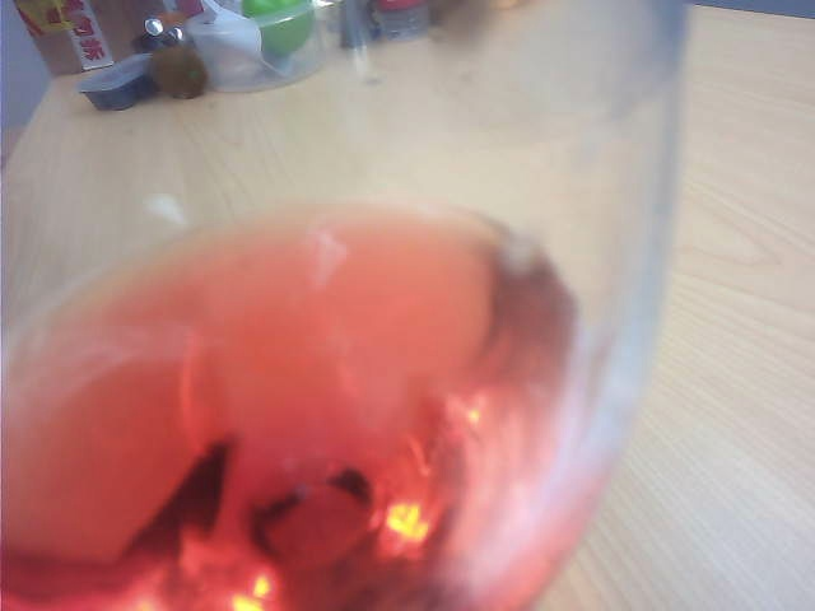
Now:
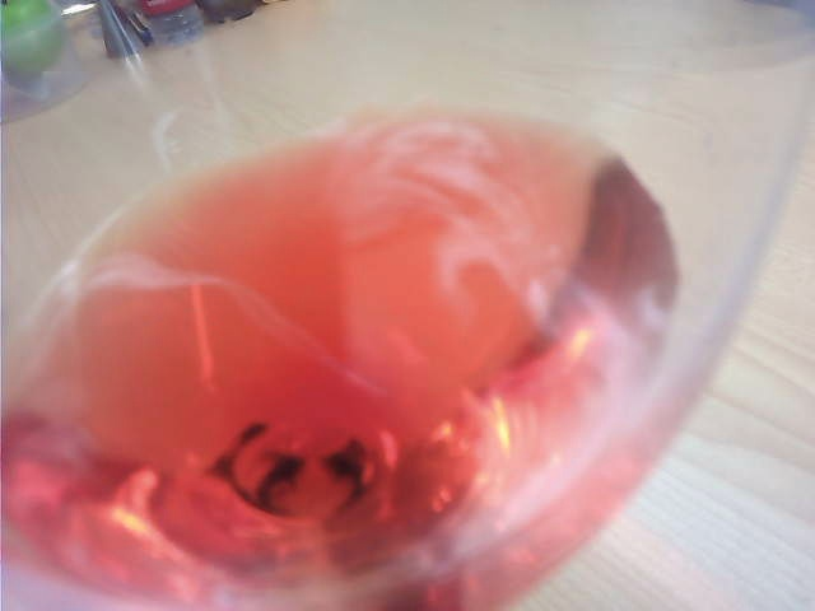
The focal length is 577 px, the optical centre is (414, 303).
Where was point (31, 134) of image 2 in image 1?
[275, 102]
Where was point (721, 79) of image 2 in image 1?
out of view
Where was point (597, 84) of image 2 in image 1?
out of view
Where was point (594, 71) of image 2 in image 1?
out of view
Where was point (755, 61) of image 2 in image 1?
out of view
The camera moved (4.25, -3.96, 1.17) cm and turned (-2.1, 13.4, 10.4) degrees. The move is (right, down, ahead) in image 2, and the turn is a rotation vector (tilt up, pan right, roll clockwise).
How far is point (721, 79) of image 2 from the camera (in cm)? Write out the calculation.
Match in image 1: out of view, so can't triangulate
Depth ≈ 44.6 cm
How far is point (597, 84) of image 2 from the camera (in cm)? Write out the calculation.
Match in image 1: out of view, so can't triangulate
Depth ≈ 47.7 cm
